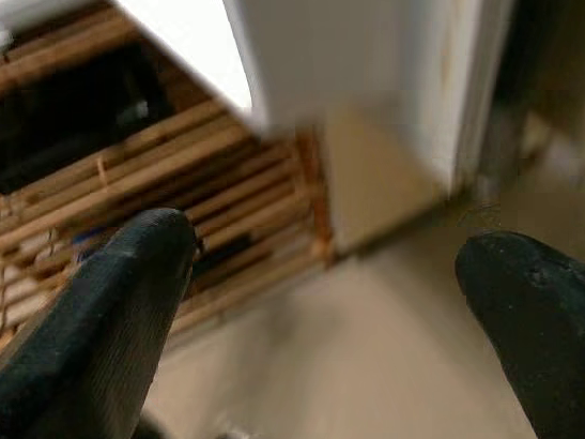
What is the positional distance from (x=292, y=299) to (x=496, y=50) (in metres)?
0.746

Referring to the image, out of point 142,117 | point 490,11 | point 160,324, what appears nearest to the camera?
point 160,324

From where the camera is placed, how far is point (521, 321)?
80mm

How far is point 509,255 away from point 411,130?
114 millimetres

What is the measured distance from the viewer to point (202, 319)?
0.859 m

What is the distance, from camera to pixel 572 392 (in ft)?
0.222

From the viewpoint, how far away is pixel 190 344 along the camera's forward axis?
0.849m

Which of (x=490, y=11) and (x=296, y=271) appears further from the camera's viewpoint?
(x=296, y=271)

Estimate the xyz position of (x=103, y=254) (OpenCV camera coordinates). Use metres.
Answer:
(-0.032, 0.006, 0.074)

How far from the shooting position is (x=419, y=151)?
19.2 cm

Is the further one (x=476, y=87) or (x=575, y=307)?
(x=476, y=87)

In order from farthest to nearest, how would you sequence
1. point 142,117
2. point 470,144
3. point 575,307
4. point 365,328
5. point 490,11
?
point 365,328, point 142,117, point 470,144, point 490,11, point 575,307

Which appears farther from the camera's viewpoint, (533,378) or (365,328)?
(365,328)

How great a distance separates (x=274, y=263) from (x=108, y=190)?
407 mm

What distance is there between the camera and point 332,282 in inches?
33.97

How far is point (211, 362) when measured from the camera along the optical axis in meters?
0.836

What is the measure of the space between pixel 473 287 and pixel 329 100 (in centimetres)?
9.6

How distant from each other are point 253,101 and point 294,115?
0.017 meters

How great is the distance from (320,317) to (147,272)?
2.588 ft

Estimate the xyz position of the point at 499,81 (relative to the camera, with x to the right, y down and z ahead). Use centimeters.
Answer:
(7.6, -5.1, 15.6)

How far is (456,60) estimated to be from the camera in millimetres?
146

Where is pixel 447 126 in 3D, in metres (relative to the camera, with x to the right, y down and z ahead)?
(0.061, -0.037, 0.170)

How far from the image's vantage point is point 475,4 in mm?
127
